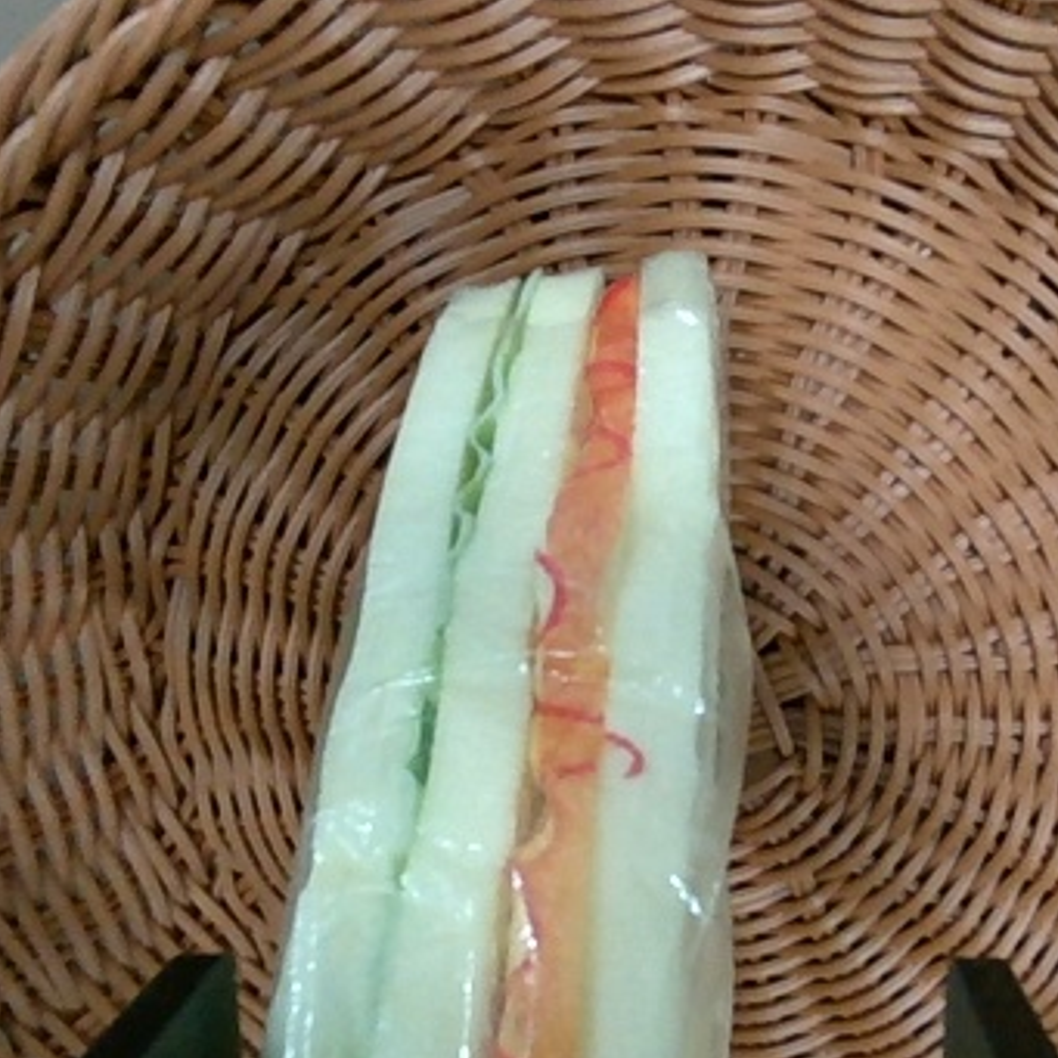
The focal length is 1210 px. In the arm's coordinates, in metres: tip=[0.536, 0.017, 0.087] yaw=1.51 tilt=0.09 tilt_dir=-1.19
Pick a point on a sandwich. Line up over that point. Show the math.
Sandwich: at (529, 823)
Spot straight below the gripper: (601, 975)
Error right in the picture ~ -0.007 m
Error up in the picture ~ 0.027 m
Picture right, in the arm's axes = (cos(yaw), sin(yaw)) = (cos(1.51), sin(1.51)) = (0.061, 0.998)
Picture up, in the arm's axes = (-sin(yaw), cos(yaw)) = (-0.998, 0.061)
Move = error right * picture right + error up * picture up = -0.007 * (0.061, 0.998) + 0.027 * (-0.998, 0.061) = (-0.027, -0.005) m
Goal = tip + move = (0.536, 0.017) + (-0.027, -0.005) = (0.509, 0.012) m
Length of the move = sqrt((-0.027)**2 + (-0.005)**2) = 0.027 m
Lined up already (within 0.02 m)? 0.027 >= 0.02, so no
